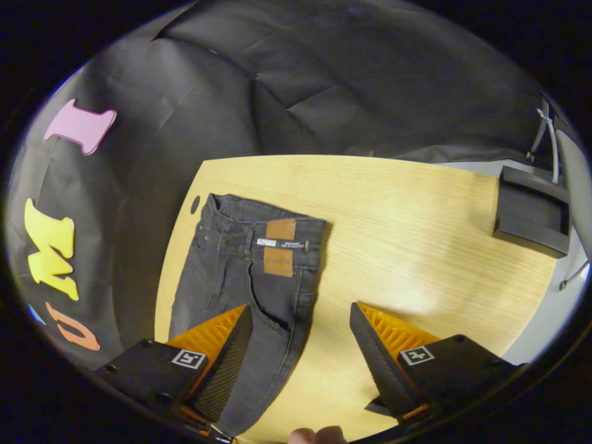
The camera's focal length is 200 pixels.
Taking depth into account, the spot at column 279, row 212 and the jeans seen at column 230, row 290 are 0.135 m apart.
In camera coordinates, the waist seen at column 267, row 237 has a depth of 0.213 m.
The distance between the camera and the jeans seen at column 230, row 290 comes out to 0.240 m.
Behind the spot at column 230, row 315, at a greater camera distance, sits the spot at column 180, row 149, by 0.389 m.
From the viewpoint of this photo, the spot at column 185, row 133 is 0.497 m away.
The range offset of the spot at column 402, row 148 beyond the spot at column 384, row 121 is 0.128 m.
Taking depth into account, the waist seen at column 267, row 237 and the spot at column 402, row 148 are 0.912 m apart.
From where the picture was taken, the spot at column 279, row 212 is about 0.225 m away.
